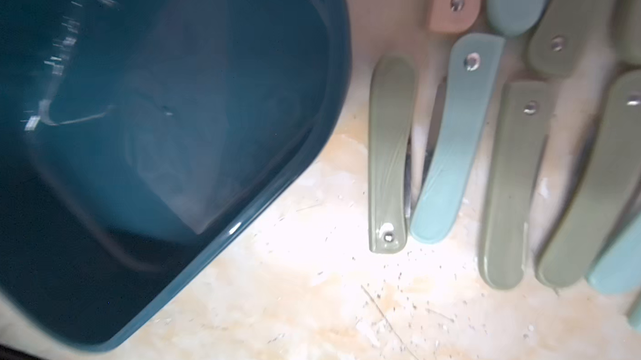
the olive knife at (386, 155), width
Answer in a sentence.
The real width of the olive knife at (386, 155) is roughly 0.02 m.

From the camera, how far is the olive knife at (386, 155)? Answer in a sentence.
The image puts the olive knife at (386, 155) at a depth of 0.16 m.

